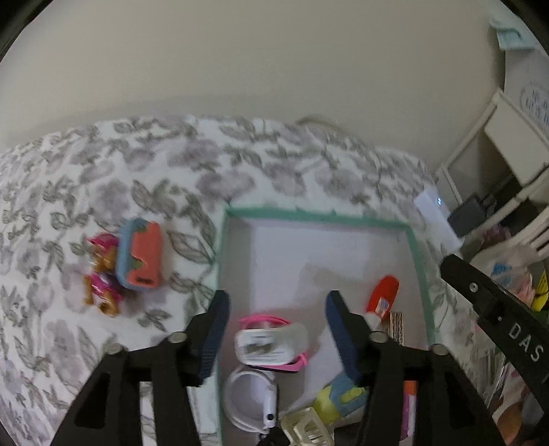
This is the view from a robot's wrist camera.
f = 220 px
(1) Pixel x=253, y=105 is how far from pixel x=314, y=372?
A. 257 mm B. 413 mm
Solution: B.
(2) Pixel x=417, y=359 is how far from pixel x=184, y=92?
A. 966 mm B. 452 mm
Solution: B.
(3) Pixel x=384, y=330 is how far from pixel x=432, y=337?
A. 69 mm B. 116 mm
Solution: A.
